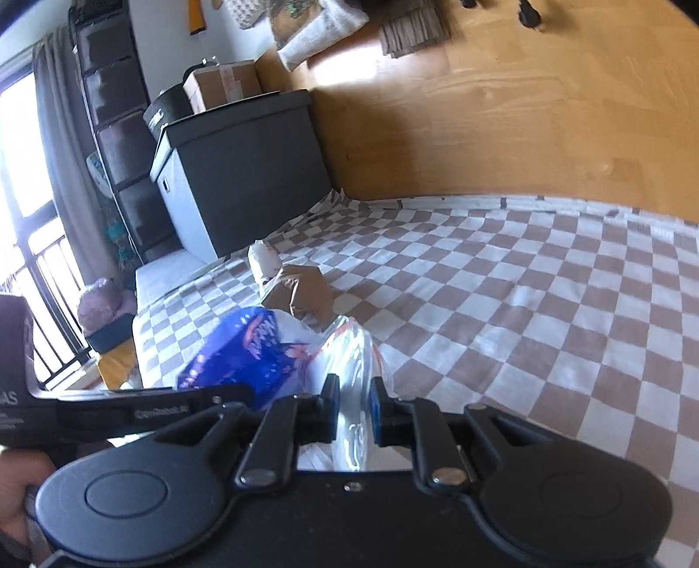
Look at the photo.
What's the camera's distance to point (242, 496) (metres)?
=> Around 0.050 metres.
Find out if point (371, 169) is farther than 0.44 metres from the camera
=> Yes.
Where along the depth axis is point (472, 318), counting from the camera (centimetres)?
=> Around 30.7 centimetres.
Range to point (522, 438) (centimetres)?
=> Around 7.2 centimetres.
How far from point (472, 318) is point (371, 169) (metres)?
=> Around 0.520 metres.
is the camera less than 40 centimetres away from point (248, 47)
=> No.
